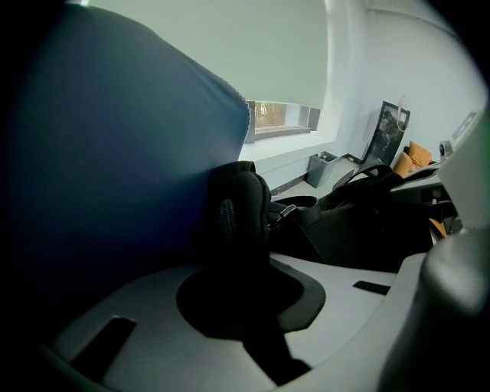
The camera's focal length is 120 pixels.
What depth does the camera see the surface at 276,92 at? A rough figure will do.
It's about 58 cm away.
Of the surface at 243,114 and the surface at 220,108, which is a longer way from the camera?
It's the surface at 243,114.
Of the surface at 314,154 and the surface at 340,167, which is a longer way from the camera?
That's the surface at 340,167.
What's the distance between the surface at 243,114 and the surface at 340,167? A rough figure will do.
Best guess: 168 cm.
